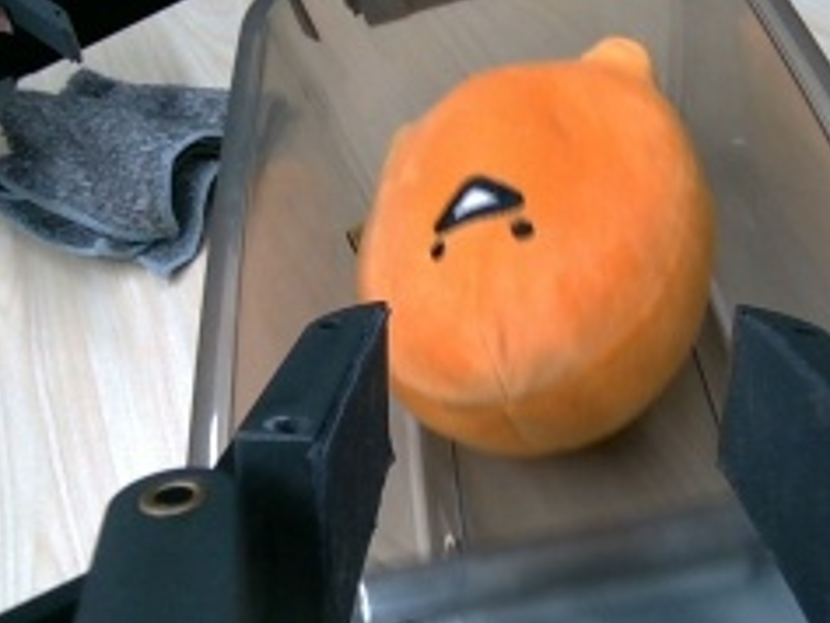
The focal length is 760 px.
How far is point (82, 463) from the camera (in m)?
0.331
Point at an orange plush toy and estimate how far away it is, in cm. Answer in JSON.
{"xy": [537, 243], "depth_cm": 20.7}
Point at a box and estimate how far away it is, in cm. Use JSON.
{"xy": [572, 593], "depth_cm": 13.7}
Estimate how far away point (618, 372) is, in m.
0.210
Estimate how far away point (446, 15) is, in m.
0.295
